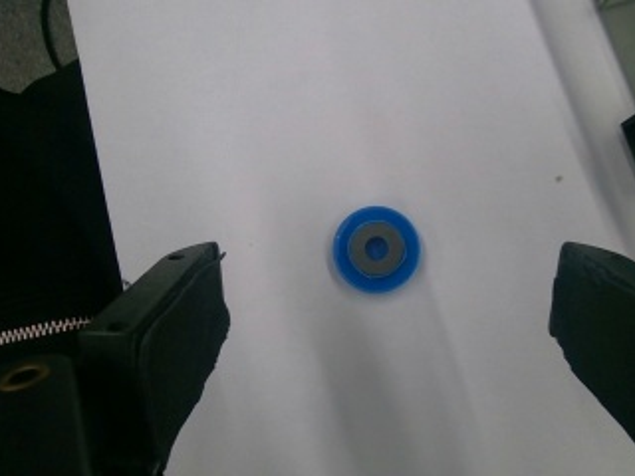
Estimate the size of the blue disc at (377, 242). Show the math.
True size ≈ 2.9 cm
Edge pixels: (377, 207), (377, 292)
Apparent size = 292 - 207 = 85 px
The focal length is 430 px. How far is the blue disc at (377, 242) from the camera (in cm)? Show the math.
Depth = focal length * true size / apparent size = 430 * 2.9 / 85 = 14.7 cm
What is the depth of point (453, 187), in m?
0.153
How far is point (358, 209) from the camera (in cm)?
15.4
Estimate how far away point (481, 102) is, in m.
0.157
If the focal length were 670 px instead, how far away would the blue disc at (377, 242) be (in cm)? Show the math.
Depth = focal length * true size / apparent size = 670 * 2.9 / 85 = 22.9 cm
